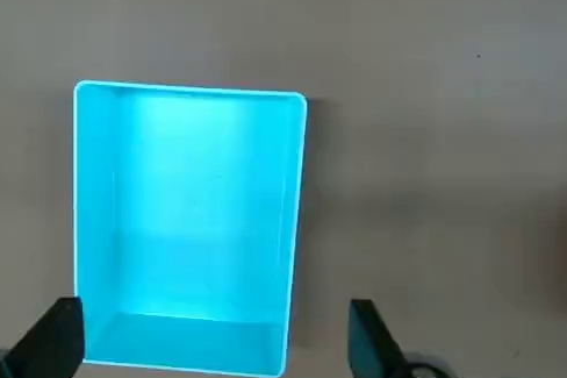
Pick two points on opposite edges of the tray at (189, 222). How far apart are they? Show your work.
True size: about 32.9 cm
Edge pixels: (174, 369), (191, 87)
Size in the image = sqrt((191 - 174)^2 + (369 - 87)^2) = 283 px
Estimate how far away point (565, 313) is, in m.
0.582
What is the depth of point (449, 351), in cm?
59.8
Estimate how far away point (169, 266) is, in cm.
59.3
